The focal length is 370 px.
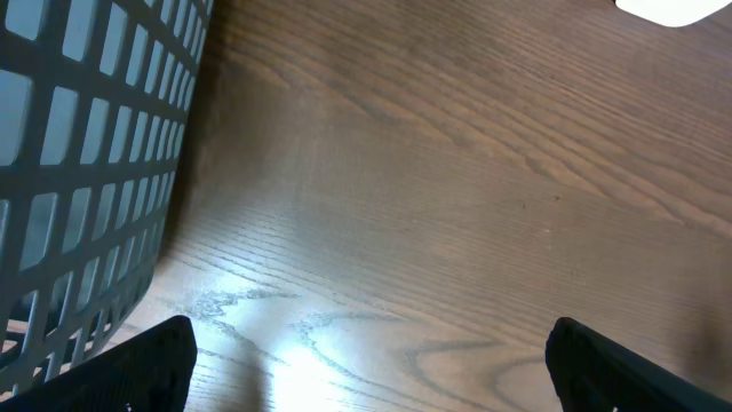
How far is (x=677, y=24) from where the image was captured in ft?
1.261

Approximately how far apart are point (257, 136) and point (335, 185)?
82 millimetres

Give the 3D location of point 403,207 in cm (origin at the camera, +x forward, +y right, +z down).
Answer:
(36.3, 3.4, 0.1)

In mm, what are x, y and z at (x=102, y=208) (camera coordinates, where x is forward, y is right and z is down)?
(171, -124, 1)

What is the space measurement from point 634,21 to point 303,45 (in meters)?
0.344

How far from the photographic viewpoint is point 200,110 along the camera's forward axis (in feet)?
1.051

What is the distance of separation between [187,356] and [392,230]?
10.81 inches

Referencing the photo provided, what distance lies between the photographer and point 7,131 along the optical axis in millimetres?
102

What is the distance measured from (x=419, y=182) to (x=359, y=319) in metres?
0.148

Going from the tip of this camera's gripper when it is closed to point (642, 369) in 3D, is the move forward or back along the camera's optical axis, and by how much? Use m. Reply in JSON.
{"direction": "back", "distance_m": 0.029}

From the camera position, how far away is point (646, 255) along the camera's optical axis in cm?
42.1

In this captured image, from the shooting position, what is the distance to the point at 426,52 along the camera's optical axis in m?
0.349

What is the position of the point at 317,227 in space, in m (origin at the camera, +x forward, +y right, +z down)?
(0.350, -0.048, 0.019)

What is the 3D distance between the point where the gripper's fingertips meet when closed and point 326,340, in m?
0.289

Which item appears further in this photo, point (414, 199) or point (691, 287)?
point (691, 287)

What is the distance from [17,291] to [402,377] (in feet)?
1.104

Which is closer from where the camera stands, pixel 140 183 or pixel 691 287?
pixel 140 183

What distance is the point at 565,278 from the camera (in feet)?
1.327

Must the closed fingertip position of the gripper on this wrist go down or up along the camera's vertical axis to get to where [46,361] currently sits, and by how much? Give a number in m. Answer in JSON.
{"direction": "down", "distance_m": 0.029}

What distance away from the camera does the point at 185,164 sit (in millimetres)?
323

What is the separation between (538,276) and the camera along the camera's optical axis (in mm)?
398

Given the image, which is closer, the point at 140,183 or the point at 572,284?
the point at 140,183

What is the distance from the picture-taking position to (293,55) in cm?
32.8

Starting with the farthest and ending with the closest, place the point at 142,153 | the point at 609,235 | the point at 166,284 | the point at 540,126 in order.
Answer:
the point at 609,235 → the point at 540,126 → the point at 166,284 → the point at 142,153

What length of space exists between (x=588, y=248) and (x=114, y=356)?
44.3 centimetres

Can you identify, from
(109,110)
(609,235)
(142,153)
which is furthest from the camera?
(609,235)

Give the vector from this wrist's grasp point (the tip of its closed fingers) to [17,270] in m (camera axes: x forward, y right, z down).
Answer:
(0.024, -0.113, -0.013)
